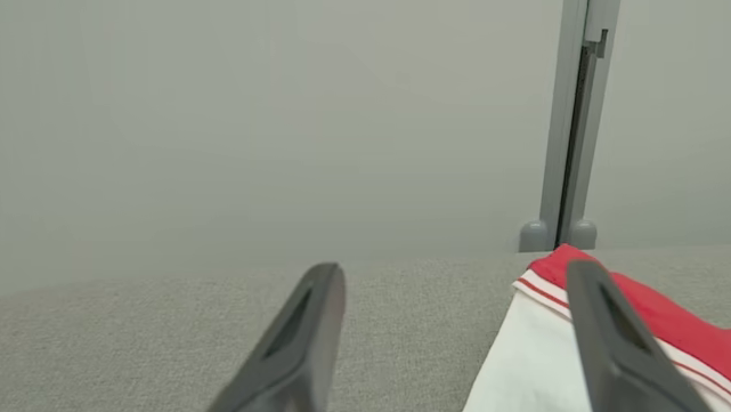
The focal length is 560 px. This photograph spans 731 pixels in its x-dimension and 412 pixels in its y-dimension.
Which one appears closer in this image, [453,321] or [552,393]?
[552,393]

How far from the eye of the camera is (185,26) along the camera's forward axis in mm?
696

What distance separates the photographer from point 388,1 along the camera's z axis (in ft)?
2.219

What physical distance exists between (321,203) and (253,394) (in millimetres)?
708

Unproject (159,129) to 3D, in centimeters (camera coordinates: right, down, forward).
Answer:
(-24.9, -9.3, 74.8)

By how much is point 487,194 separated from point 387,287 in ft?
1.280

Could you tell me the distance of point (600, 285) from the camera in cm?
9.1

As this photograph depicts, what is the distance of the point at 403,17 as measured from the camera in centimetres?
68.3

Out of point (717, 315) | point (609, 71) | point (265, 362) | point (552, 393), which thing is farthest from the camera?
point (609, 71)

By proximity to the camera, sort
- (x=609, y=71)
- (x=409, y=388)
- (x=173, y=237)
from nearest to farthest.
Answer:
(x=409, y=388) → (x=609, y=71) → (x=173, y=237)

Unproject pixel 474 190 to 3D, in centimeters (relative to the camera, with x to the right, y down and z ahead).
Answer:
(15.4, -2.3, 77.3)

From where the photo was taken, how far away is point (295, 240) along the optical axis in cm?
80.9

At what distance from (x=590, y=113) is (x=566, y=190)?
0.120m

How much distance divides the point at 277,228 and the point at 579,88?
45.5 cm

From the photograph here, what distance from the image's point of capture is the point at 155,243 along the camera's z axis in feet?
2.667

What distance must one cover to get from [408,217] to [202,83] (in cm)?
30.8

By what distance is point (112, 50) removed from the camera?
27.95 inches

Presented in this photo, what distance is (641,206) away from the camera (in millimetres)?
773

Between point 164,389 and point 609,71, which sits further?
point 609,71

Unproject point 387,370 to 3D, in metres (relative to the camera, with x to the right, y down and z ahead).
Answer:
(0.013, 0.096, 0.325)

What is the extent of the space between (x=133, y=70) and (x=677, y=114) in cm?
69.6

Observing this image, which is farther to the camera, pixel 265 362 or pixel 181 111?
pixel 181 111

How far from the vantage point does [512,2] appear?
2.201 feet
